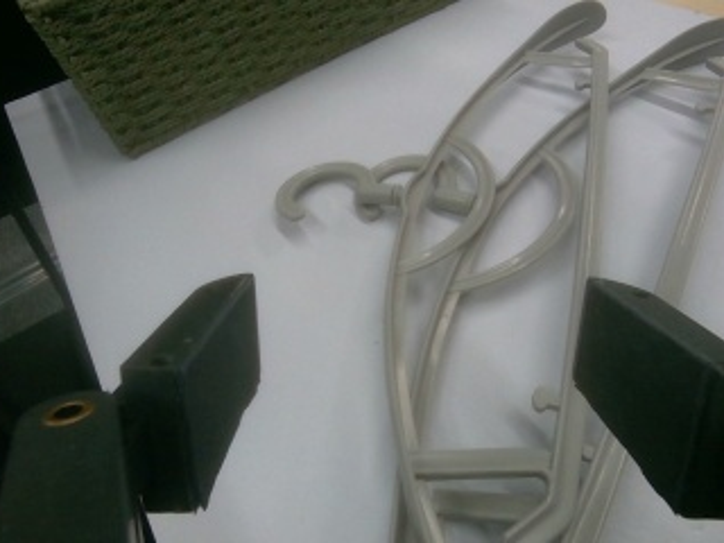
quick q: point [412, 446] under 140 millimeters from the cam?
no
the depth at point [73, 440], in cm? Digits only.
6.1
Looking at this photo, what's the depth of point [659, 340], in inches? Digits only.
3.0
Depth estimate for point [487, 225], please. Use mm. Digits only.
276
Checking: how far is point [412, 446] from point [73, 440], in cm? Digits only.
15.6
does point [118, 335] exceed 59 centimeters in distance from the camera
no
